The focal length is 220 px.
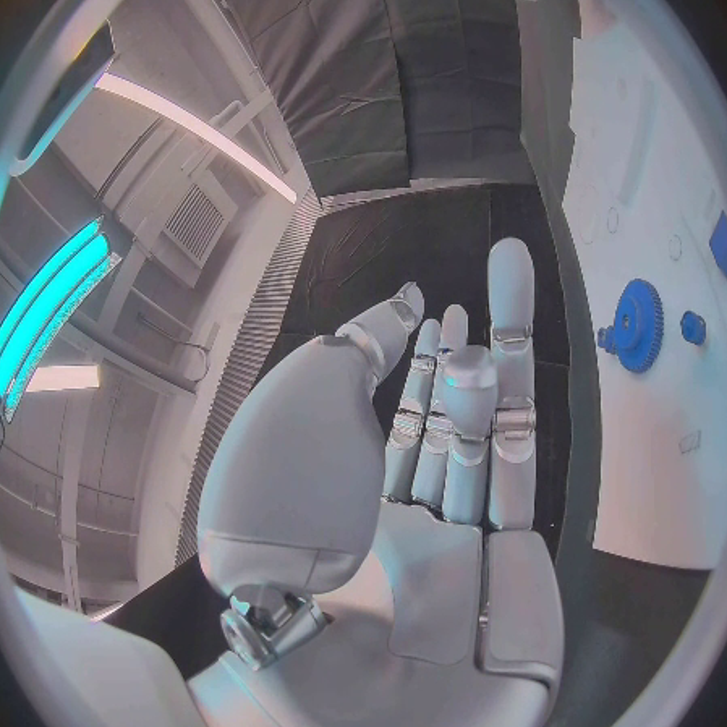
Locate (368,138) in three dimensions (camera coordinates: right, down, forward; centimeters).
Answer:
(2.5, -106.0, 103.6)

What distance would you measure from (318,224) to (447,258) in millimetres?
909

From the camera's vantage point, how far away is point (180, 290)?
4.788ft

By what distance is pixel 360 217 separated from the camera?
3.960 ft

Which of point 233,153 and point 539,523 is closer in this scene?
point 539,523

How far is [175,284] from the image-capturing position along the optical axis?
1405 millimetres

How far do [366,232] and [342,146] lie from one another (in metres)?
0.508

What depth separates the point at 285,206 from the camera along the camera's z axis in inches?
65.16

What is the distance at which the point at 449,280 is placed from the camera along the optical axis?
849mm

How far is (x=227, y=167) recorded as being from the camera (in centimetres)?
164.4

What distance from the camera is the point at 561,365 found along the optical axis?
23.51 inches

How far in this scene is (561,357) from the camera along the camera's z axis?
0.605 meters

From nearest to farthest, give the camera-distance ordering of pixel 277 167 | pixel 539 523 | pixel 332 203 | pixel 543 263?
pixel 539 523, pixel 543 263, pixel 332 203, pixel 277 167

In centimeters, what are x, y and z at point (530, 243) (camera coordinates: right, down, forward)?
(77.6, -45.9, 79.2)

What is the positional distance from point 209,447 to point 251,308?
0.769 meters

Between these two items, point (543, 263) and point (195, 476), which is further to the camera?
point (195, 476)

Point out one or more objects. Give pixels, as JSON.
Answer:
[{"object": "toothed disc", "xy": [635, 324]}]

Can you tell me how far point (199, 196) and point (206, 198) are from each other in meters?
0.061
